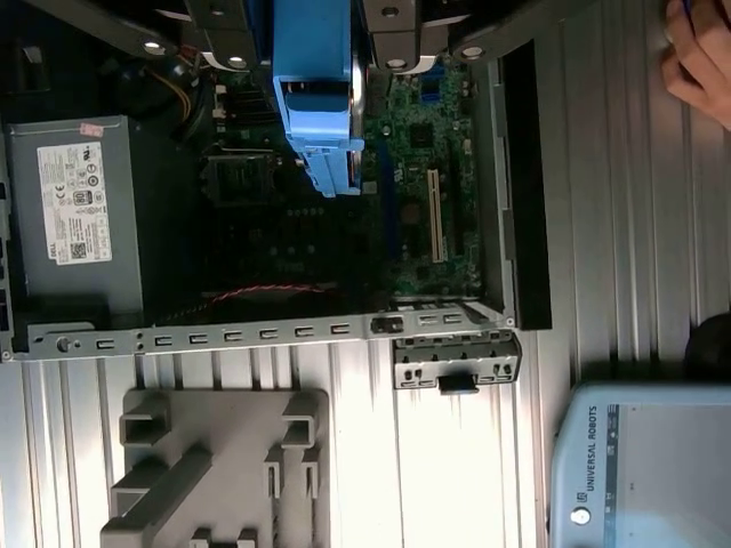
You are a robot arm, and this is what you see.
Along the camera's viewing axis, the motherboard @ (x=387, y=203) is forty-two centimetres out.
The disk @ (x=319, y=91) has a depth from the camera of twelve centimetres.
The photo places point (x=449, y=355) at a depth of thirty-two centimetres.
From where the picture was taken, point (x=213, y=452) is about forty-five centimetres away.
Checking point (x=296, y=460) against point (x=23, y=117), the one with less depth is point (x=23, y=117).
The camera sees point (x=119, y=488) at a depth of forty-two centimetres.
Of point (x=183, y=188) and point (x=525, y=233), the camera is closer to point (x=525, y=233).
